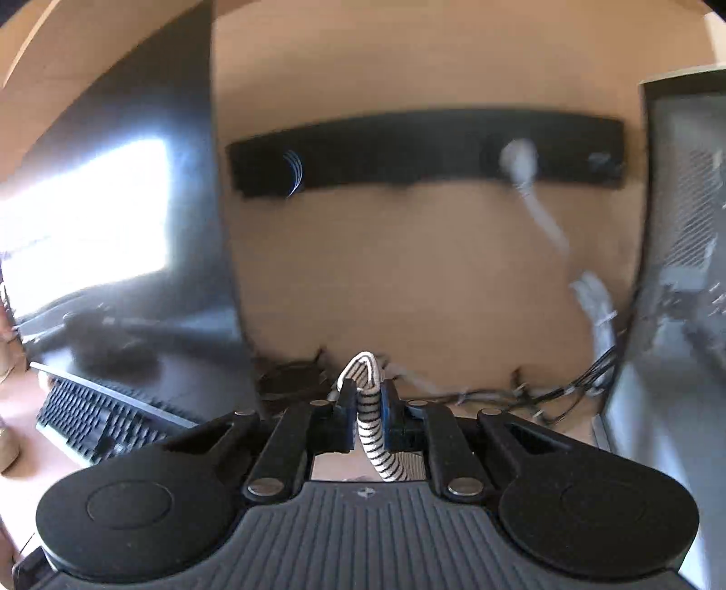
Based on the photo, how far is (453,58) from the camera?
11.64 inches

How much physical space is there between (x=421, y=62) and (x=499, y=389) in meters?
0.438

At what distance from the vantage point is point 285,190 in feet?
1.347

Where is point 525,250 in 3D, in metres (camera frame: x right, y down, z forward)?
(0.194, -0.067, 0.374)

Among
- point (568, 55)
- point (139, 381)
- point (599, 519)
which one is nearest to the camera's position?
point (599, 519)

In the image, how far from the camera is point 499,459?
6.7cm

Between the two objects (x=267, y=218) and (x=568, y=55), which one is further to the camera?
(x=267, y=218)

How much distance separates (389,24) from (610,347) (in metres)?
0.481

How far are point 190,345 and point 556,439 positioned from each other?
1.004 ft

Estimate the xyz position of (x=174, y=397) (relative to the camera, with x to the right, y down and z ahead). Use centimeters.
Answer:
(-21.4, 10.3, 33.6)

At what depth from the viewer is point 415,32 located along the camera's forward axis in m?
0.291

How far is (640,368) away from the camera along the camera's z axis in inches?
11.03

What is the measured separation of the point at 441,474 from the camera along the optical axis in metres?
0.060

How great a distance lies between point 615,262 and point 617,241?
2.6 centimetres

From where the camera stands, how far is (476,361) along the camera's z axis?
1.496ft

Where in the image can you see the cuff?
(363, 377)

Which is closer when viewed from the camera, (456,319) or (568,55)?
(568,55)

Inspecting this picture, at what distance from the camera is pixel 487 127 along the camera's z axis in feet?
1.029
